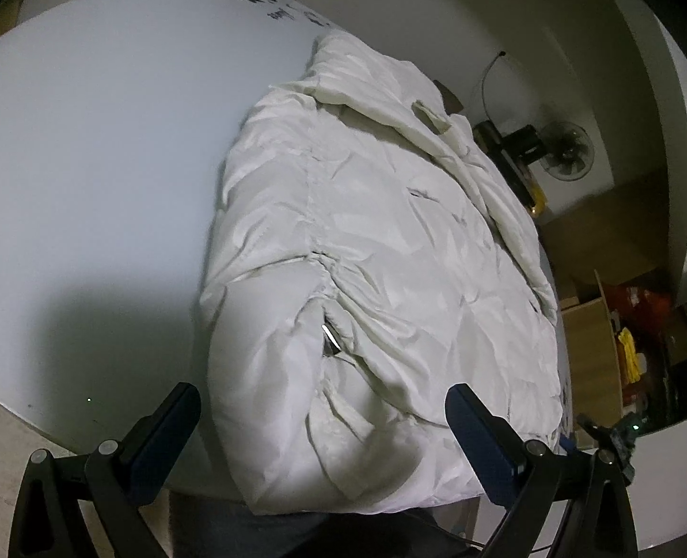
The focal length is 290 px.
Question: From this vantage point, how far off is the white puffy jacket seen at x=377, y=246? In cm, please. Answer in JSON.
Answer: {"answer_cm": 17.6}

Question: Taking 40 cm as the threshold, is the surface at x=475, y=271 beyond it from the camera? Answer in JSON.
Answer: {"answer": false}

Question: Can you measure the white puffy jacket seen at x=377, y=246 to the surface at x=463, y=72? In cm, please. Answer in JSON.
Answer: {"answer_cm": 190.8}

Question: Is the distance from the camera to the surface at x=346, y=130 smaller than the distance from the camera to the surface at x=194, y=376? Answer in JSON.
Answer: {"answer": false}

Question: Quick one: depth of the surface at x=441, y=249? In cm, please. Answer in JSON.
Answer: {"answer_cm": 22.9}

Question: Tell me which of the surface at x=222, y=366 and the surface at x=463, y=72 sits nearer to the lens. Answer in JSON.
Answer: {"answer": "surface at x=222, y=366"}

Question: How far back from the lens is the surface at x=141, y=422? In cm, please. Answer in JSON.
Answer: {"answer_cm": 6.4}

